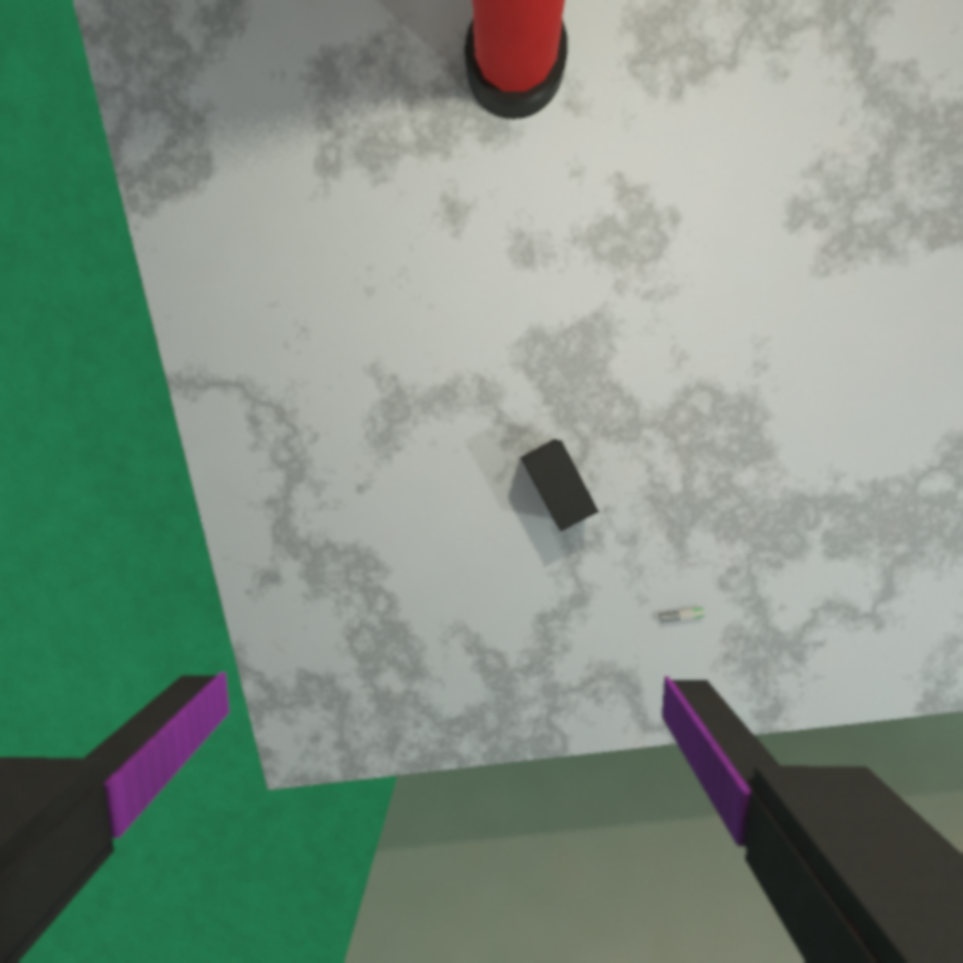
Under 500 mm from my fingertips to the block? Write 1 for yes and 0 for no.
1

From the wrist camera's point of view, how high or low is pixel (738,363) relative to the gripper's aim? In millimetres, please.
I'd say 119 mm up.

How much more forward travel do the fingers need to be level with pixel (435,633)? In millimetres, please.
Approximately 335 mm.

